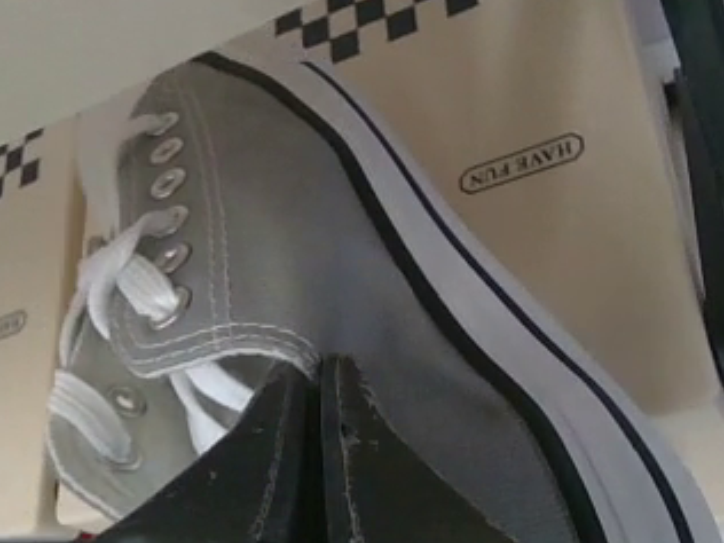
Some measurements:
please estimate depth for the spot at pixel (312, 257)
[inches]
6.7 in
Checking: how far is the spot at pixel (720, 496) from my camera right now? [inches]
16.0 in
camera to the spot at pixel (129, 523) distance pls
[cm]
8.0 cm
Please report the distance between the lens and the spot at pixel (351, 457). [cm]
9.7 cm
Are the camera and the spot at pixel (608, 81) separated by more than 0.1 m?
Yes
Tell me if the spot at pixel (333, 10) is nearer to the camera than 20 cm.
No
